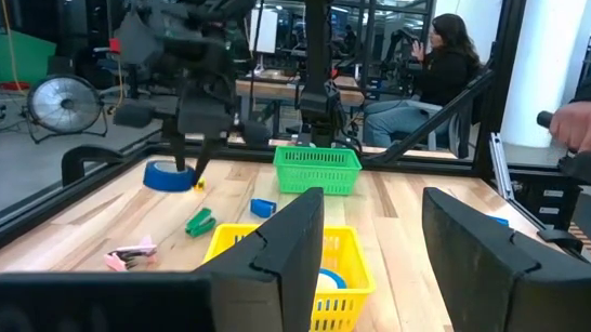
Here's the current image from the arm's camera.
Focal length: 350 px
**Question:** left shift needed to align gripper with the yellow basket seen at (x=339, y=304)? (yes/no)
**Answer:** Yes

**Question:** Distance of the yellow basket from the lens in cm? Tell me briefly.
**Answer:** Maybe 30.4 centimeters.

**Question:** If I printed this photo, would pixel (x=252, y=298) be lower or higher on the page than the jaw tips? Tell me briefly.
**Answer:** In the photo, pixel (x=252, y=298) appears lower than the jaw tips.

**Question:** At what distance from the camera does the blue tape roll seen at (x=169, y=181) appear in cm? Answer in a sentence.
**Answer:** Its depth is about 45.2 centimeters.

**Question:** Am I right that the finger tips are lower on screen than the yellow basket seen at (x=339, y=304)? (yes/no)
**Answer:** No.

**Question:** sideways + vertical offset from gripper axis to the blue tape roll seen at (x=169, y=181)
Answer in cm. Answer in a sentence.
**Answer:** It's 23.7 centimeters to the left and 14.8 centimeters down.

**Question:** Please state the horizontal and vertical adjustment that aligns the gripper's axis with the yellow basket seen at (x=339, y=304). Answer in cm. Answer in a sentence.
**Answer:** Aligning the claw with the yellow basket seen at (x=339, y=304) in the tool frame takes 1.4 centimeters to the left and 18.3 centimeters down.

